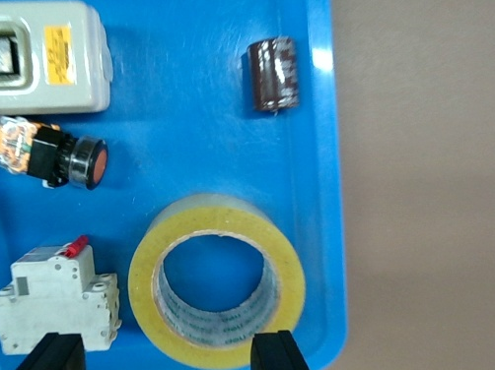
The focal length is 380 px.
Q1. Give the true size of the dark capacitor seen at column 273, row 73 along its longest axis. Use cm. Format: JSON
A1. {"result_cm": 4.4}

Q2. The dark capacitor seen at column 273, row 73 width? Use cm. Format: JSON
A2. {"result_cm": 2.8}

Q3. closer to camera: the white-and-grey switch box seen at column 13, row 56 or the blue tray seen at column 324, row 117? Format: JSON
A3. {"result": "white-and-grey switch box"}

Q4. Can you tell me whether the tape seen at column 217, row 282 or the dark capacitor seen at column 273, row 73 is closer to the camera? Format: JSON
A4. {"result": "dark capacitor"}

